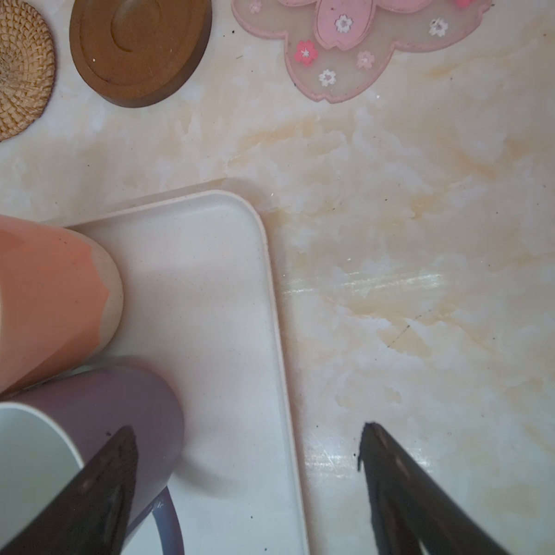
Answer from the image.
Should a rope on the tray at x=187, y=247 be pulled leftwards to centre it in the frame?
no
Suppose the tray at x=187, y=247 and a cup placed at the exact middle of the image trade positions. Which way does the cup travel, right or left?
left
